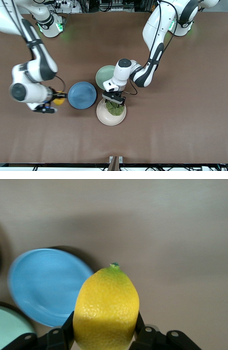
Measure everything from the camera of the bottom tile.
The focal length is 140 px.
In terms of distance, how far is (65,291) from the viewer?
323 mm

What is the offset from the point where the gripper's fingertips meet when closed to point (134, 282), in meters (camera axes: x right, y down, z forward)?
(0.056, -0.020, 0.148)

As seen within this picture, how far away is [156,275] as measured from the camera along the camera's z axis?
11.82 inches

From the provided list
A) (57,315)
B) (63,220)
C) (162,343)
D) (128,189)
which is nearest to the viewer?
(162,343)

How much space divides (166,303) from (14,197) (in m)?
0.39

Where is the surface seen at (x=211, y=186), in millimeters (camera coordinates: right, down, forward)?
(165, -135, 235)

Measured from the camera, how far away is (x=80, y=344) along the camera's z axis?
0.12m

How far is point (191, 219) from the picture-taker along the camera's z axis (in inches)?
10.04

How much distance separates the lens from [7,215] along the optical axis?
0.930 feet

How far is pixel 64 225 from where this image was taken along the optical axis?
0.920ft

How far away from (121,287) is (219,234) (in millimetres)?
249

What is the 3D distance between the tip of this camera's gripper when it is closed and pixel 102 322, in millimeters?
56

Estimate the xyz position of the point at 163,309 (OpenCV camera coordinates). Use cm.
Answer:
(11.7, 10.6, 33.0)

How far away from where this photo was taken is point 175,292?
0.31m

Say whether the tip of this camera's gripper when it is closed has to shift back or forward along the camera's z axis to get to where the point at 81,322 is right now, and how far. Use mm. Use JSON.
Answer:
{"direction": "back", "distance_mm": 48}

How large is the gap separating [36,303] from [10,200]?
0.23 metres

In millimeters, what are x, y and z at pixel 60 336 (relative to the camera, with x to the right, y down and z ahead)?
(-41, 55, 105)

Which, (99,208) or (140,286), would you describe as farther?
(140,286)

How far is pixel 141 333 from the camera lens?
0.11 meters

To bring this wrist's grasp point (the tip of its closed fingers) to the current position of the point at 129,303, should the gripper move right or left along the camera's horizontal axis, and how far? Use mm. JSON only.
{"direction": "right", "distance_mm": 23}

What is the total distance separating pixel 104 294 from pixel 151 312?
10.11 inches

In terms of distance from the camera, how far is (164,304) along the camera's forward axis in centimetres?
32.5

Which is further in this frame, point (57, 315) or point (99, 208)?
point (57, 315)

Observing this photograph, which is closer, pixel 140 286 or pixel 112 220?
pixel 112 220

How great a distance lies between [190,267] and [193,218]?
98 millimetres

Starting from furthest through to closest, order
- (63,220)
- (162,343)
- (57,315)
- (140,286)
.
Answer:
(57,315)
(140,286)
(63,220)
(162,343)

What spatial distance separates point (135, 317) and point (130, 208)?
0.20 meters
